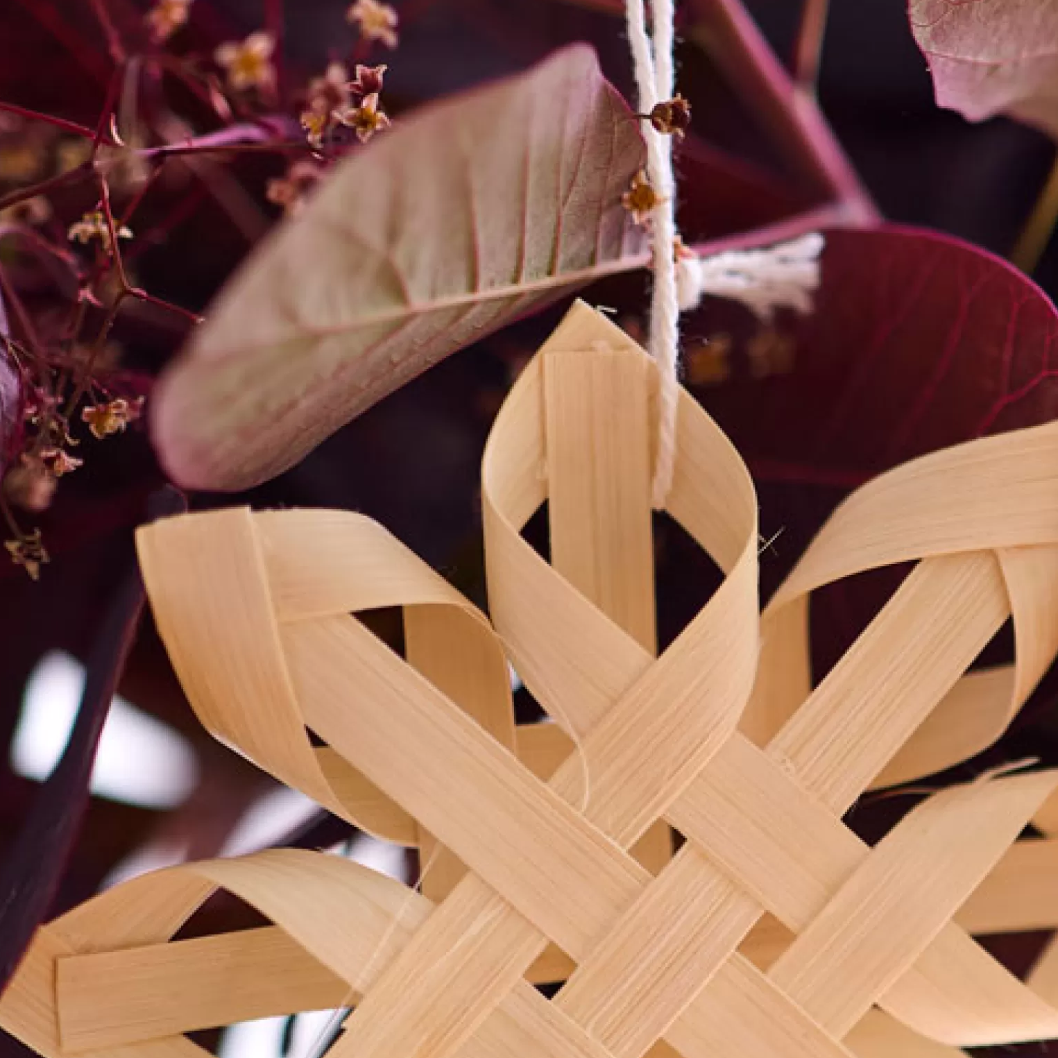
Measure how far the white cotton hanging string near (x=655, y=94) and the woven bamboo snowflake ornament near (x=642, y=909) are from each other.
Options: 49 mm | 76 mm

49 mm

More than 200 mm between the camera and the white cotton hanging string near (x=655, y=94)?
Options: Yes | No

No

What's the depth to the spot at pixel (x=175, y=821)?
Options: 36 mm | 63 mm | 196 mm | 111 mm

196 mm

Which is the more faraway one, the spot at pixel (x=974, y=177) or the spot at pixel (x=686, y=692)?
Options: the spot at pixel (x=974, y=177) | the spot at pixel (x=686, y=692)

the spot at pixel (x=974, y=177)

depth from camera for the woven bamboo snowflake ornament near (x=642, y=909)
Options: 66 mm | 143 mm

143 mm

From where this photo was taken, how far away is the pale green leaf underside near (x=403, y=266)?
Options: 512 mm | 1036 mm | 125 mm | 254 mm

125 mm

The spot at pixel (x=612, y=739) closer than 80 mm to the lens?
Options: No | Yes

No

